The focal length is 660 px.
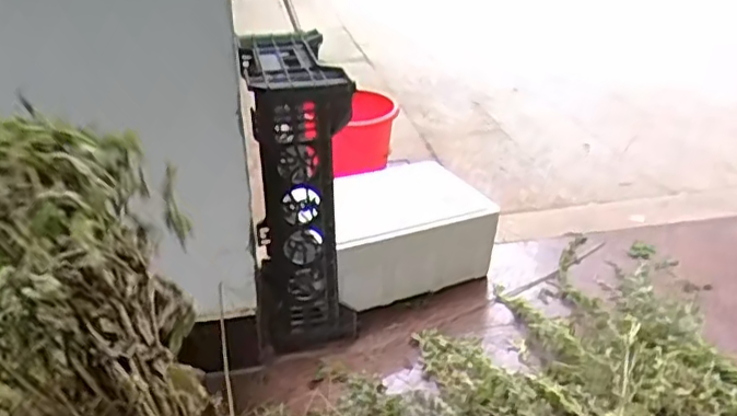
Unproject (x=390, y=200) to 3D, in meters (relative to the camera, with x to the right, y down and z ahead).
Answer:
(0.044, -0.014, 1.311)

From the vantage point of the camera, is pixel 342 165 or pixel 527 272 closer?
pixel 527 272

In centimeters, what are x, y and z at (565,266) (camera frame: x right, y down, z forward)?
(42.7, 12.7, 143.4)

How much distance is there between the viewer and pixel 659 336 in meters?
1.175

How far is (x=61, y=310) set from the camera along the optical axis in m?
0.377

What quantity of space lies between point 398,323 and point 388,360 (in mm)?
74

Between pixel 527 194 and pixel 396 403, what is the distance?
92.1cm

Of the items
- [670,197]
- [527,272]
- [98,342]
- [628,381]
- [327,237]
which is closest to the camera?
[98,342]

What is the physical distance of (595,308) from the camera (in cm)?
130.6

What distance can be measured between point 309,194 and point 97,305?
2.369ft

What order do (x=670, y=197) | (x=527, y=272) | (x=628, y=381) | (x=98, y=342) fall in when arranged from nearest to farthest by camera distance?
(x=98, y=342), (x=628, y=381), (x=527, y=272), (x=670, y=197)

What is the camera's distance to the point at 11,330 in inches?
14.84

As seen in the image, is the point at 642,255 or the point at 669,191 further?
the point at 669,191

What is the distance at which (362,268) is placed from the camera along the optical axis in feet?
4.306

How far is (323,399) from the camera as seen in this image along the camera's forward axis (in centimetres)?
109.7

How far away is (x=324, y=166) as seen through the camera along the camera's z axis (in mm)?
1072

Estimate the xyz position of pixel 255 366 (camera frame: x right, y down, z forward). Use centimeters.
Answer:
(-20.3, 28.4, 119.1)

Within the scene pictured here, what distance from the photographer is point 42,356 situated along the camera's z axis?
1.241ft

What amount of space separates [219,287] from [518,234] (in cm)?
83.9

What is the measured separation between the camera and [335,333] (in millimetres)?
1223

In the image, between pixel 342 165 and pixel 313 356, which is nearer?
pixel 313 356

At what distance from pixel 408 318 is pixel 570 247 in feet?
1.560

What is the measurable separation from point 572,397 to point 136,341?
31.11 inches
